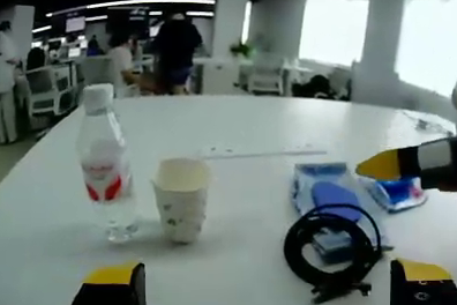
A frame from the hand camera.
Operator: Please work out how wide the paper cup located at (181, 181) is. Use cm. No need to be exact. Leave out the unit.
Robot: 5
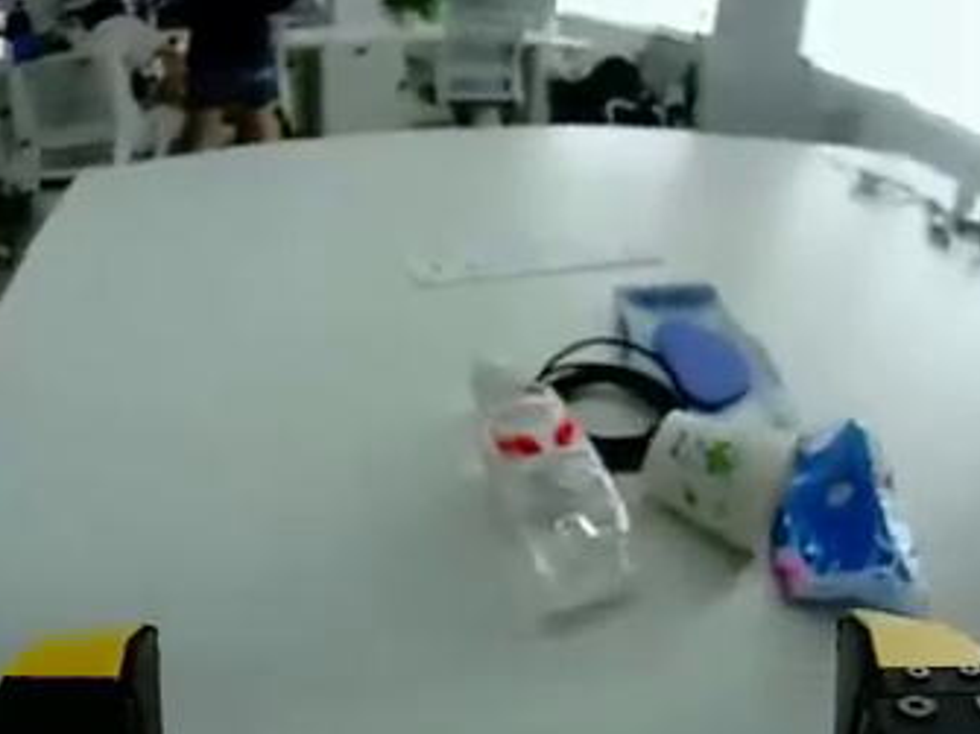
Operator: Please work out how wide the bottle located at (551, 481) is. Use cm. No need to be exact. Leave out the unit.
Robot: 6
